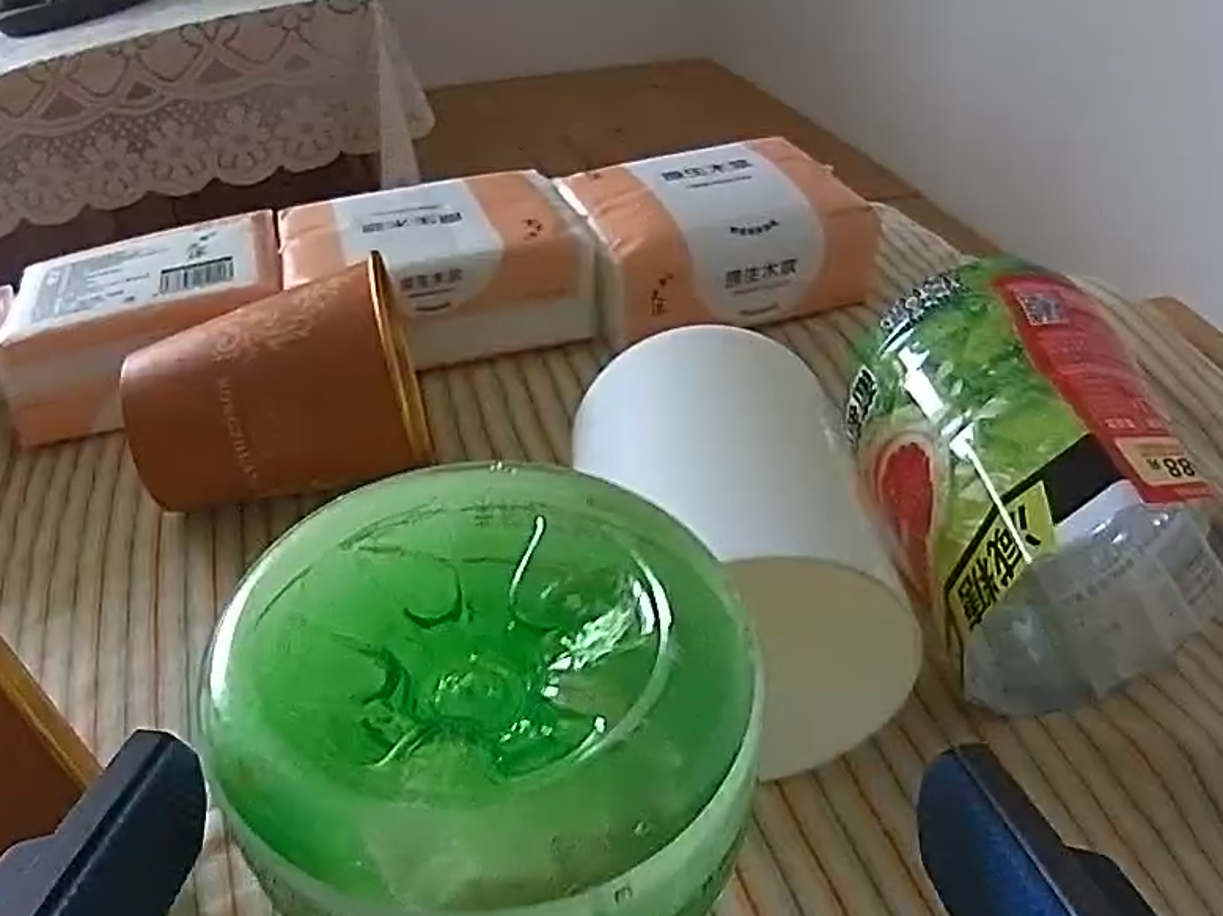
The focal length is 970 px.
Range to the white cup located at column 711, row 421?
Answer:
Maybe 211 mm.
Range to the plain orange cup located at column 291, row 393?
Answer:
Maybe 263 mm.
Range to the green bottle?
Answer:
Maybe 99 mm.
